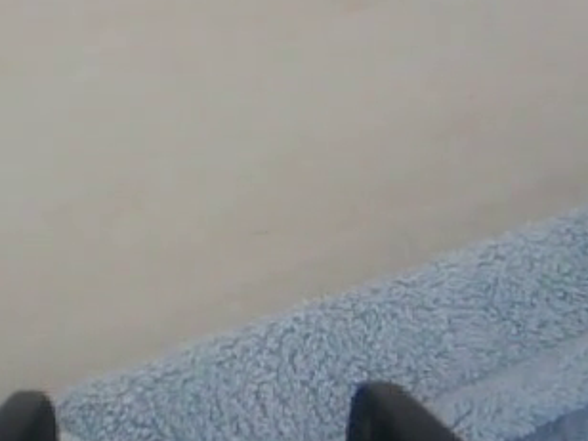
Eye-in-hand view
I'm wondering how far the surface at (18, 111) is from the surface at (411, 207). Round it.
5 inches
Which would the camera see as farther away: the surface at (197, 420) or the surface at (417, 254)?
the surface at (417, 254)
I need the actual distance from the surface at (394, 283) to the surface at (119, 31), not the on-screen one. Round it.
6 inches
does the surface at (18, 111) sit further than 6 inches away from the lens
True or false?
true
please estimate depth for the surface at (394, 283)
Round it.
10 inches
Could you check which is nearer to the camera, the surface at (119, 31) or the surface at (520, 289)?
the surface at (520, 289)
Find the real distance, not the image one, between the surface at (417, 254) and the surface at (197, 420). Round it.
4 inches
